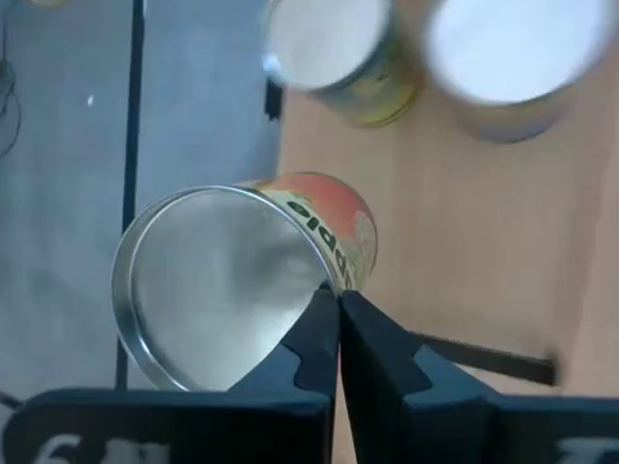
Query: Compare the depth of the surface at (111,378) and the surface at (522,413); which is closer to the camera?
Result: The surface at (522,413).
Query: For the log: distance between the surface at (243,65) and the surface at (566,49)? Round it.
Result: About 140 cm apart.
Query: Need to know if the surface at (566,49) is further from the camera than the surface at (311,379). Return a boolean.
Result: True
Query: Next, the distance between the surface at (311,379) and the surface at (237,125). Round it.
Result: Looks like 146 cm.
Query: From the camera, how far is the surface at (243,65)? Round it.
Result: Depth: 142 cm.
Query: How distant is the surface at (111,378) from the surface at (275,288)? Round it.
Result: They're about 192 cm apart.
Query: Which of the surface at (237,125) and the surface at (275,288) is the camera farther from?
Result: The surface at (237,125), I'd say.
